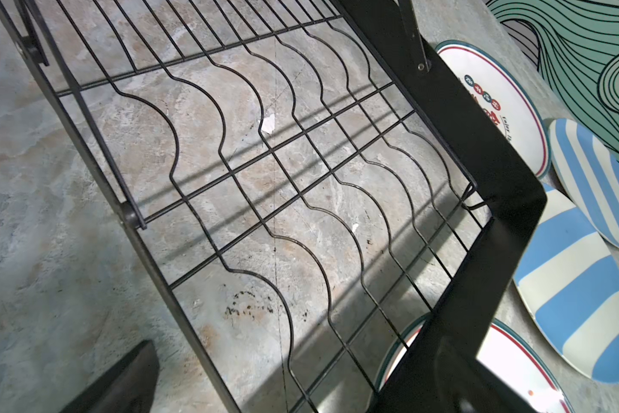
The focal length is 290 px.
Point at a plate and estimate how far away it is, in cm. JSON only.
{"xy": [489, 82], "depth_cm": 42.6}
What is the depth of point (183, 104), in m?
0.213
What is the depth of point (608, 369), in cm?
28.1
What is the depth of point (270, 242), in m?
0.203
